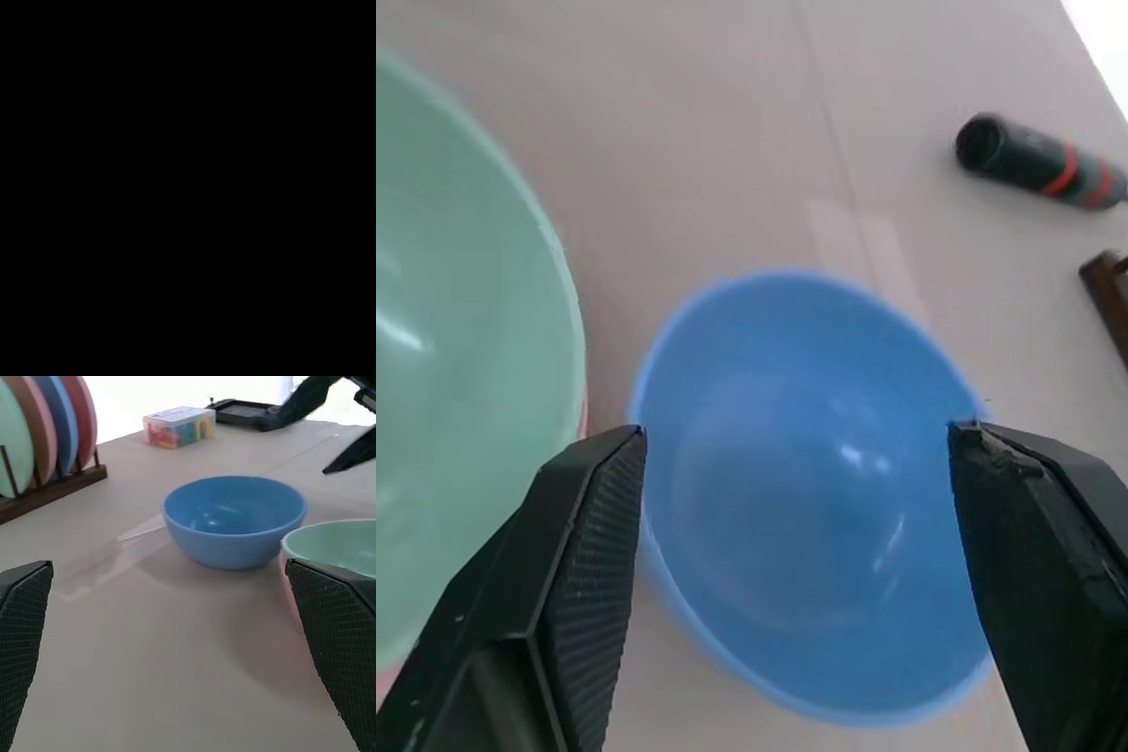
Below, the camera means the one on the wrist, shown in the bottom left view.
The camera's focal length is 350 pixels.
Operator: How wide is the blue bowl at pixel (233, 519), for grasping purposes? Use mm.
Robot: 116 millimeters.
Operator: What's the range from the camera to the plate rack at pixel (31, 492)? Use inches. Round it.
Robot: 20 inches.
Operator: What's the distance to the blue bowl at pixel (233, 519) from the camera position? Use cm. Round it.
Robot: 38 centimeters.
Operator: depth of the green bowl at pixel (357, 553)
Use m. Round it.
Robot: 0.28 meters.
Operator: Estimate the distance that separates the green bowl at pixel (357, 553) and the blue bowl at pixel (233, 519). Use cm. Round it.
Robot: 13 centimeters.
